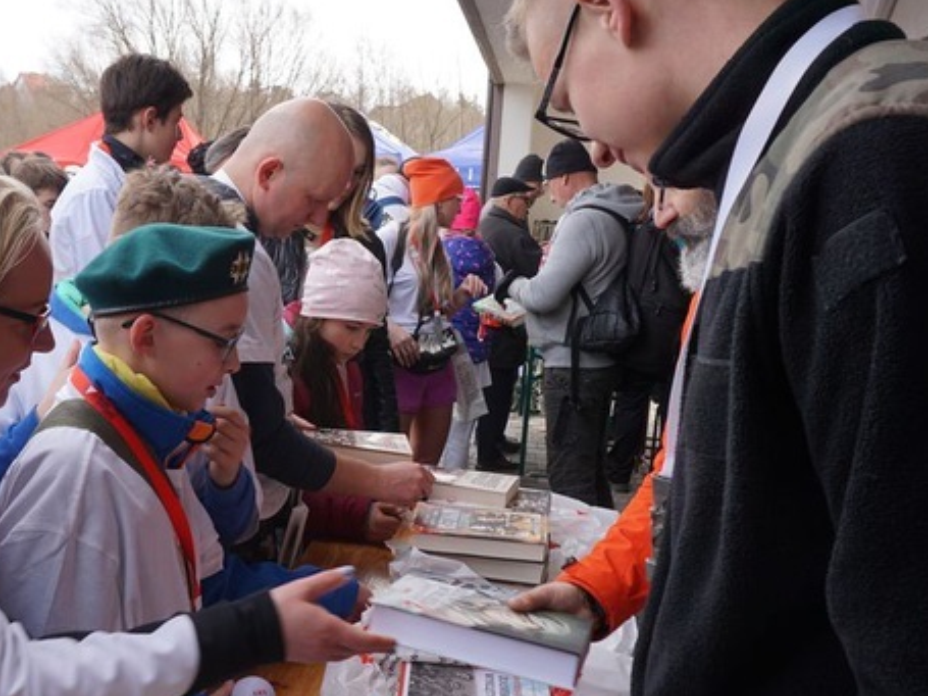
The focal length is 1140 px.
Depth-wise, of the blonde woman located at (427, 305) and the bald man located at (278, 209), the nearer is the bald man.
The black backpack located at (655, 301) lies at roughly 379.1 centimetres from the camera.
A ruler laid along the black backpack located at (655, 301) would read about 51.8 centimetres.
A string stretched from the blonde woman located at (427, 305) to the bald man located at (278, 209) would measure 182.9 centimetres.
